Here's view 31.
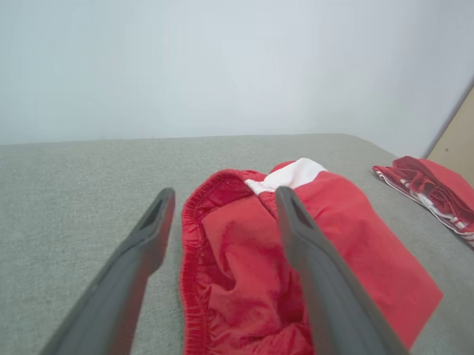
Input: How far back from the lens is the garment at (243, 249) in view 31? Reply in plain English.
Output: The garment at (243, 249) in view 31 is at a depth of 6.9 inches.
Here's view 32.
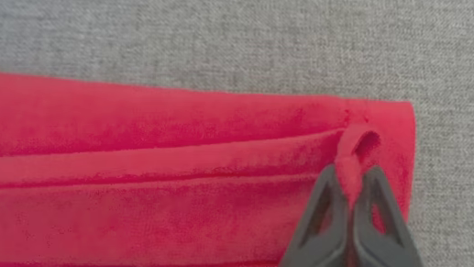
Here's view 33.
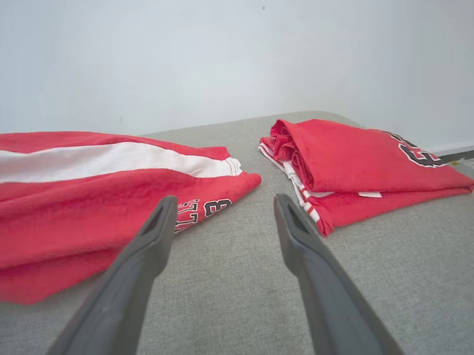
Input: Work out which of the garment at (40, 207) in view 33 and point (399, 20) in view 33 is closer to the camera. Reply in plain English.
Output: Between the garment at (40, 207) in view 33 and point (399, 20) in view 33, the one closer to the camera is the garment at (40, 207) in view 33.
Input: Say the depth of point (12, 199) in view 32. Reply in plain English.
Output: Looking through the camera, point (12, 199) in view 32 is about 4.8 inches away.
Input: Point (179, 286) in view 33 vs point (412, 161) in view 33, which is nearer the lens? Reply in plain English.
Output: For point (179, 286) in view 33 versus point (412, 161) in view 33, closer to the camera is point (179, 286) in view 33.
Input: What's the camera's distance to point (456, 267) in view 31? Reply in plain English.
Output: As far as I can tell, point (456, 267) in view 31 is 11.6 inches from the camera.
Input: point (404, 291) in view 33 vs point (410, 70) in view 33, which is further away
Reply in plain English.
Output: As for point (404, 291) in view 33 and point (410, 70) in view 33, the farther away is point (410, 70) in view 33.
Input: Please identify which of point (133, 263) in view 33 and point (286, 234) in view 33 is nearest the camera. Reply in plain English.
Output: Comparing point (133, 263) in view 33 with point (286, 234) in view 33, the nearer to the camera is point (133, 263) in view 33.
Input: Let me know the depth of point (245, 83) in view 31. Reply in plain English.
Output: Looking through the camera, point (245, 83) in view 31 is about 23.6 inches away.
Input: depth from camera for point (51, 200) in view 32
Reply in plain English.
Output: Along the camera's viewing axis, point (51, 200) in view 32 is 4.8 inches out.
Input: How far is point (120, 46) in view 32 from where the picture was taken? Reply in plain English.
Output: The distance between the camera and point (120, 46) in view 32 comes out to 5.5 inches.
